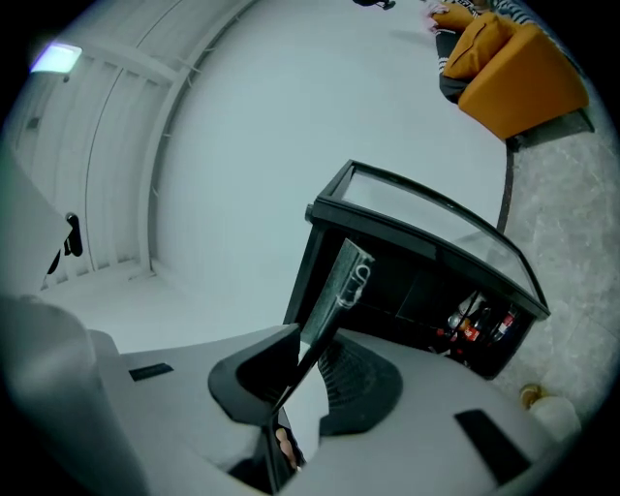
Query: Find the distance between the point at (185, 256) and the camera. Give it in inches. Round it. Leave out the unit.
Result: 40
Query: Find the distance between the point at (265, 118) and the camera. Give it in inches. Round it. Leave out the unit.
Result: 27
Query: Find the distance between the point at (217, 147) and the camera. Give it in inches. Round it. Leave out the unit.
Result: 31
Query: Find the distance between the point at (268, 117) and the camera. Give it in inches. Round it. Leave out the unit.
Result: 27
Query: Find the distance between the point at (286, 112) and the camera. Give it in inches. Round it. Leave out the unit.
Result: 26
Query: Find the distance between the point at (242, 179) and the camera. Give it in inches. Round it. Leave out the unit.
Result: 31
